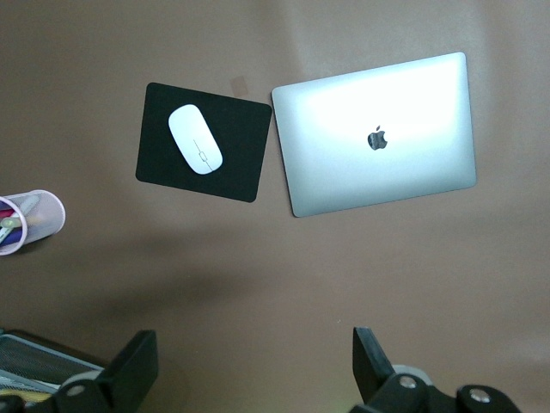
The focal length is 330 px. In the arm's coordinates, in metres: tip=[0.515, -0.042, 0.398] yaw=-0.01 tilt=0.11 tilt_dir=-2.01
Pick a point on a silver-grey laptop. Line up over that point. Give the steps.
Silver-grey laptop: pixel (379, 135)
Going straight down, the gripper lands at: (282, 202)
Error right in the picture ≈ 0.155 m
Error up in the picture ≈ 0.107 m
Picture right, in the arm's axes = (cos(yaw), sin(yaw)) = (cos(-0.01), sin(-0.01)) = (1.000, -0.010)
Picture up, in the arm's axes = (-sin(yaw), cos(yaw)) = (0.010, 1.000)
Move = error right × picture right + error up × picture up = 0.155 × (1.000, -0.010) + 0.107 × (0.010, 1.000) = (0.156, 0.105) m
Target = tip + move = (0.515, -0.042) + (0.156, 0.105) = (0.671, 0.063) m
Distance to move = √(0.156² + 0.105²) = 0.188 m
Already lined up (within 0.02 m)? 0.188 ≥ 0.02, so no
